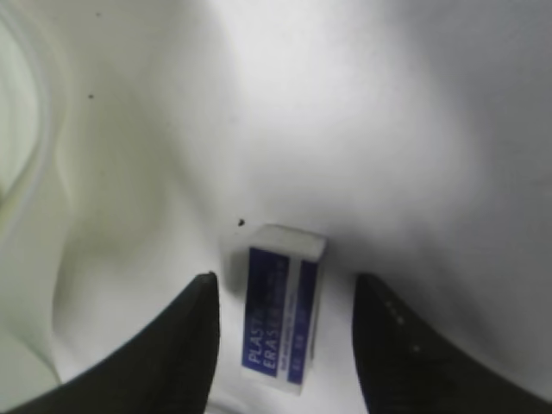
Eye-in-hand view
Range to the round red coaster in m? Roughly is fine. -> I don't see a round red coaster.
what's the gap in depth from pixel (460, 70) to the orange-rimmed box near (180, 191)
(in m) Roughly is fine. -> This photo doesn't show any orange-rimmed box.
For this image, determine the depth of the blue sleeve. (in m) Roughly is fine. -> 0.12 metres
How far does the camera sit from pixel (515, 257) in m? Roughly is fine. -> 0.11 metres
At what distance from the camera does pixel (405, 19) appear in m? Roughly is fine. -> 0.10 metres
